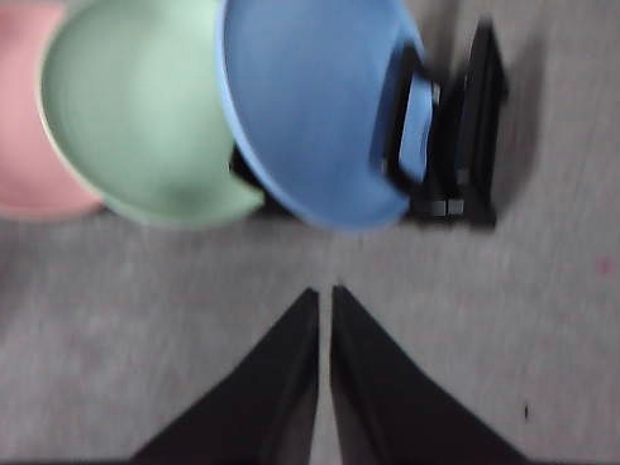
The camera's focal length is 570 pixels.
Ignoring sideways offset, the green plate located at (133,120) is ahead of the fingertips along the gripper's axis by 31.3 centimetres.
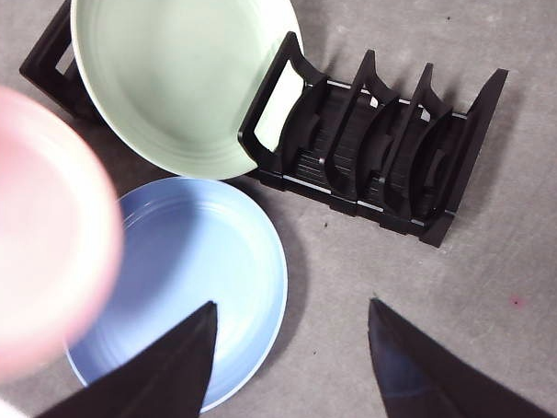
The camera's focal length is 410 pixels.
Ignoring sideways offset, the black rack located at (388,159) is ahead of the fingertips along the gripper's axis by 18.3 centimetres.
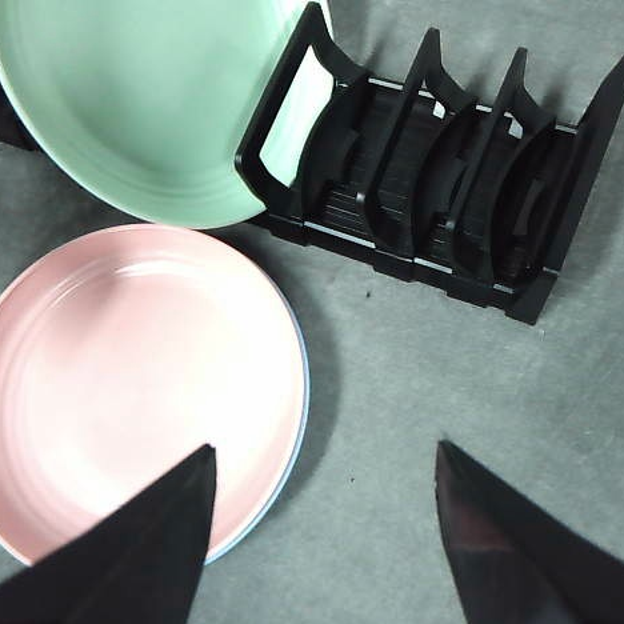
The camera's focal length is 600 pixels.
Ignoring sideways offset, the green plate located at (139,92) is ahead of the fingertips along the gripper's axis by 25.1 centimetres.
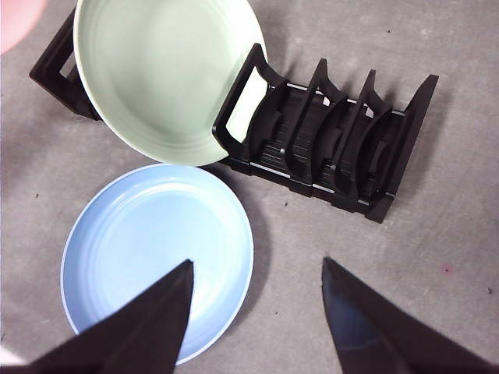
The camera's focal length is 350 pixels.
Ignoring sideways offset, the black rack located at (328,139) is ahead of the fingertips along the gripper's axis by 25.7 centimetres.
